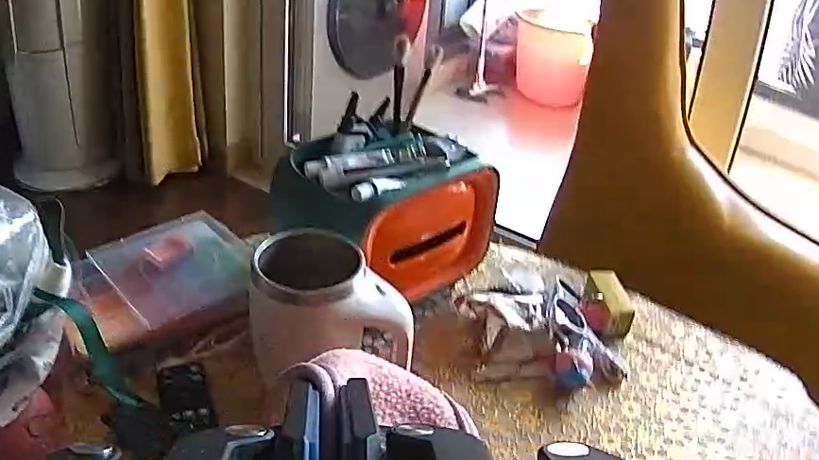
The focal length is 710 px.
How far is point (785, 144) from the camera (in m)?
2.228
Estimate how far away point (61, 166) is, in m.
1.825
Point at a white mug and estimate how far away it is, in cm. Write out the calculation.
Position in the image: (315, 294)
Endpoints: (249, 310), (400, 293)
Span in the image = √((400 - 249)² + (310 - 293)²) = 152 px
True span ≈ 11.7 cm
Distance from the camera = focal length × true span / span in the image = 710 × 11.7 / 152 = 54.7 cm
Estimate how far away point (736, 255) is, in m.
0.926
